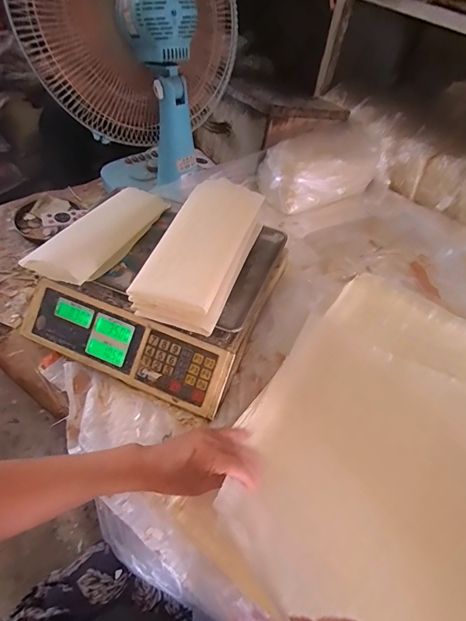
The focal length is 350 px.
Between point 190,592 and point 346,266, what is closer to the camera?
point 190,592

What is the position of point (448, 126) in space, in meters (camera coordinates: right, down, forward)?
(0.543, -0.465, 0.888)

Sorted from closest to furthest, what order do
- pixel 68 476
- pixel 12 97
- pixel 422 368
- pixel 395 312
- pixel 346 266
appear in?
pixel 68 476
pixel 422 368
pixel 395 312
pixel 346 266
pixel 12 97

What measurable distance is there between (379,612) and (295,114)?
0.866 metres

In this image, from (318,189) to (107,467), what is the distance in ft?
2.178

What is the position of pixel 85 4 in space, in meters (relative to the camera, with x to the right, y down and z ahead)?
(-0.252, -0.522, 0.599)

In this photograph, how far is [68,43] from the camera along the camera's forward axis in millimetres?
606

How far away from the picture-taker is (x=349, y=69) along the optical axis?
1.229 m

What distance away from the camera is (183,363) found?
1.594 ft

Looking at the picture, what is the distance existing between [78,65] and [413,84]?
102.2 cm

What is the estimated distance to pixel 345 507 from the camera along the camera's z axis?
41.9 cm

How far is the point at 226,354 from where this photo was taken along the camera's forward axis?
1.561 ft

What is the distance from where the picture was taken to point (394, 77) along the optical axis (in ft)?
3.627

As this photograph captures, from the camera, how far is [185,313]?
0.424 metres

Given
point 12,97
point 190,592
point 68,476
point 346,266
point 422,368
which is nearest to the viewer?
point 68,476

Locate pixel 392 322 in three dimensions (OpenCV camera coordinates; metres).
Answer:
(0.270, 0.020, 0.596)

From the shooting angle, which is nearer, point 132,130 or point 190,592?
point 190,592

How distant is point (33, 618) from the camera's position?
0.401 meters

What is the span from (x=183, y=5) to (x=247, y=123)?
0.302 meters

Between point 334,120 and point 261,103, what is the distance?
0.693 ft

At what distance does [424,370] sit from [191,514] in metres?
0.395

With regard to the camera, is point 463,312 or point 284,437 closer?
point 284,437

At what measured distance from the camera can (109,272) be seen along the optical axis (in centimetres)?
52.9
